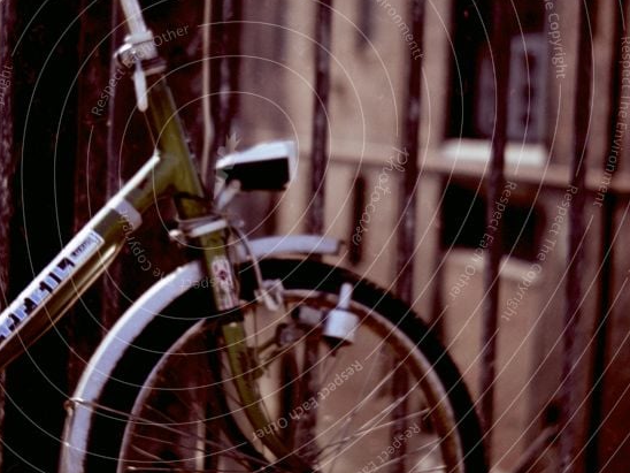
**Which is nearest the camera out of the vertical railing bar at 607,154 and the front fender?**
front fender

